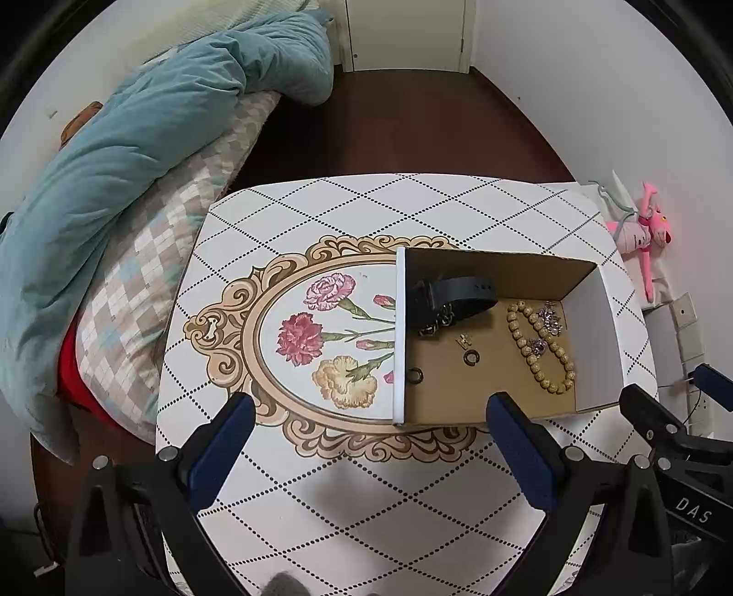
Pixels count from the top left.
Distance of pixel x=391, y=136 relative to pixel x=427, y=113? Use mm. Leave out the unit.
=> 326
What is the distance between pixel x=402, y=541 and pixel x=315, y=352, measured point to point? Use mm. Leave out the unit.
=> 180
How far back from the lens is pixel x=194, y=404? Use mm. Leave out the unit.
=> 223
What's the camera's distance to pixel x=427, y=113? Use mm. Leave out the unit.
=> 1147
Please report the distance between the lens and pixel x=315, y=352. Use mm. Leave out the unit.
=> 239
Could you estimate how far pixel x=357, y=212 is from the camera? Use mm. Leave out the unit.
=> 299
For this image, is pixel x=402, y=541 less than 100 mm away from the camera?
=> no
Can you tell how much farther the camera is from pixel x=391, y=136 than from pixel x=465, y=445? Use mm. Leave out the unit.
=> 857
